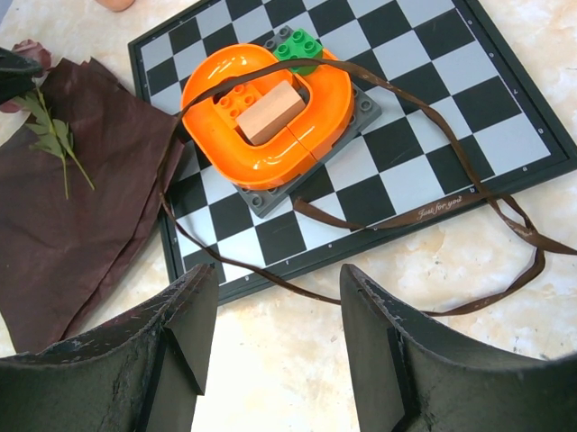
how far between the spot at pixel (348, 400) and the spot at pixel (82, 268)
Give it in centimeters.
Answer:
27.7cm
Estimate depth: the spot at pixel (348, 400). Give it in centimeters.
Answer:
27.8cm
Checking: how far is the spot at pixel (412, 251) from my camera right now in centimeters?
Answer:
29.1cm
Straight-line distance, the spot at pixel (208, 298) to the spot at pixel (412, 251) in centimeters?
Answer:
20.0cm
Distance of the spot at pixel (281, 97) from the lens in centimeters?
Answer:
29.6cm
